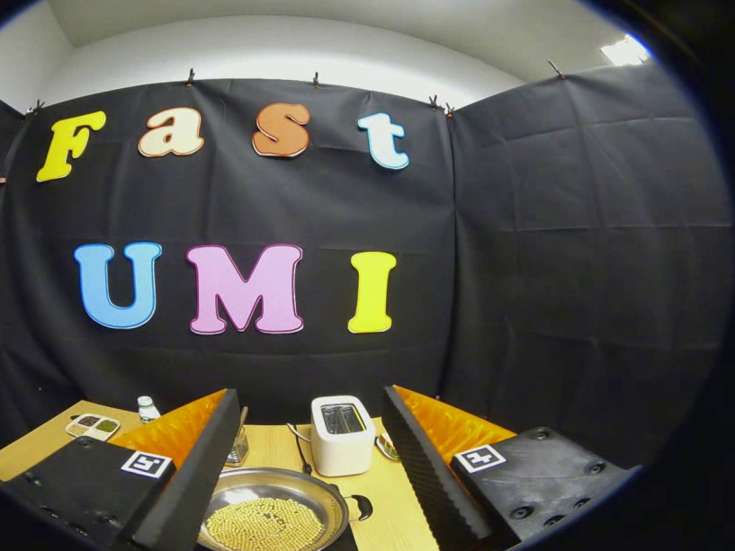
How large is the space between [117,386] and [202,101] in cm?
128.3

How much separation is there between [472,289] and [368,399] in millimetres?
622

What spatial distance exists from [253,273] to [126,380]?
0.66m

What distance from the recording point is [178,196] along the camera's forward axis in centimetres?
78.6

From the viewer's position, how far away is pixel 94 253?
63.7 centimetres

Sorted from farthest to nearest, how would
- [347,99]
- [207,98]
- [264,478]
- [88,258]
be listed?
[347,99], [207,98], [88,258], [264,478]

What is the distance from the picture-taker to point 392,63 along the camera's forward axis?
1.25 meters

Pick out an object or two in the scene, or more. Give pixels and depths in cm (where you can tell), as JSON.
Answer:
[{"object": "small compartment tray", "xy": [89, 425], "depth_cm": 43.9}, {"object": "glass holder", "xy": [238, 445]}, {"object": "white toaster", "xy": [341, 432], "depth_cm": 53.5}, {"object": "steel pot", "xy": [275, 522]}]

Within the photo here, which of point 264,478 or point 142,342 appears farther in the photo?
point 142,342

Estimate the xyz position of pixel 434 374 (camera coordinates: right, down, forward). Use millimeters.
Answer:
(297, 462, 1133)

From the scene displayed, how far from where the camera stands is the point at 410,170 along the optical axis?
3.599ft

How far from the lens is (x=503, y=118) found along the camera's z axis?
0.93 m

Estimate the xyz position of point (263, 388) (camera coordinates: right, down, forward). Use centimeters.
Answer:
(-34.1, 45.3, 89.0)

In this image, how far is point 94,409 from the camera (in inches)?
21.69

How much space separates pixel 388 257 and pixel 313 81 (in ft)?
3.00

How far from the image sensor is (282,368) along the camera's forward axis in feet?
3.00

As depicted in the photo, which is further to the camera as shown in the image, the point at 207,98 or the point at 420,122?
the point at 420,122

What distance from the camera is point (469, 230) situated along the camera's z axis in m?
1.12
